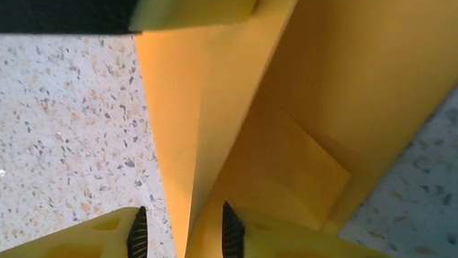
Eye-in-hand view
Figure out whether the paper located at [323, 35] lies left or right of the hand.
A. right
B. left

A

